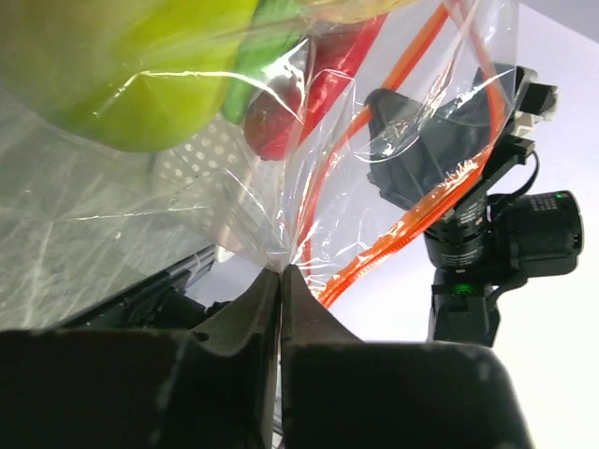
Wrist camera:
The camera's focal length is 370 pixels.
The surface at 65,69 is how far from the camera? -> It's roughly 16.8 cm from the lens.
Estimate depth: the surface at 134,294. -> Around 42.3 cm.
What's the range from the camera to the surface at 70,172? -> Estimated at 21.7 cm.
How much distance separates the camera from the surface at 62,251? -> It's 24.8 cm away.
